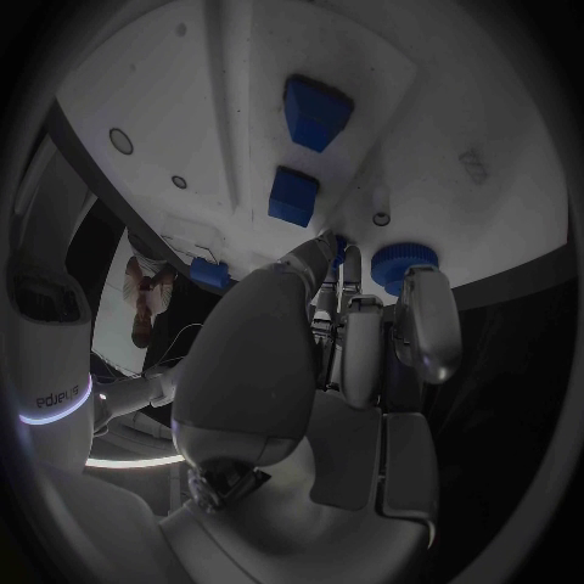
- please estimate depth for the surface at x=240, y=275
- 284 millimetres
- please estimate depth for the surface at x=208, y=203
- 105 millimetres
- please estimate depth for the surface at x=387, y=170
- 63 millimetres
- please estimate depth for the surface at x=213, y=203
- 104 millimetres
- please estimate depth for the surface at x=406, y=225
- 86 millimetres
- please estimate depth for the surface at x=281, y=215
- 77 millimetres
